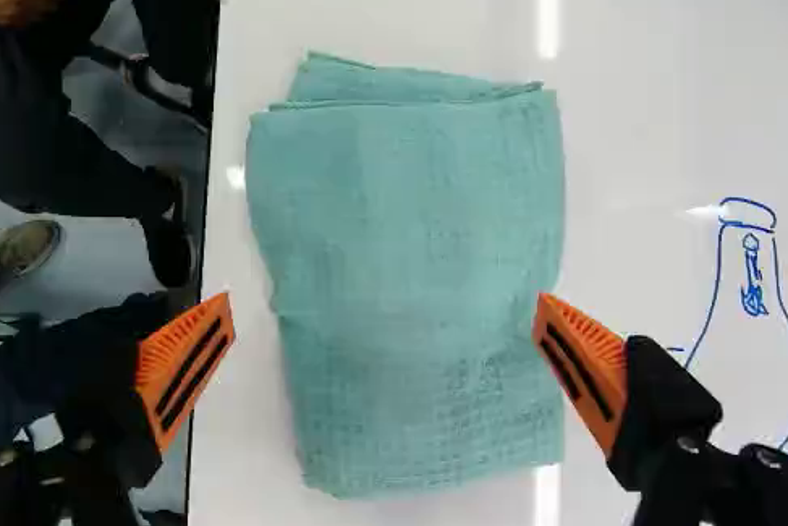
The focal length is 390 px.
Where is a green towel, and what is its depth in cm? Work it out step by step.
Position in the image: (406, 186)
Endpoints: (404, 70), (404, 489)
Size in the image = 489 - 70 = 419 px
Physical size: about 24.3 cm
Distance from the camera = focal length * physical size / size in the image = 390 * 24.3 / 419 = 22.6 cm
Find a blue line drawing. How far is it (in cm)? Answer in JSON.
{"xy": [756, 222], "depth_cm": 25.5}
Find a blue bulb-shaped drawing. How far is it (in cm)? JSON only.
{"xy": [748, 355], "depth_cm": 24.5}
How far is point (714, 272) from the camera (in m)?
0.250
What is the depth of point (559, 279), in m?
0.245
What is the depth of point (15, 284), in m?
0.963
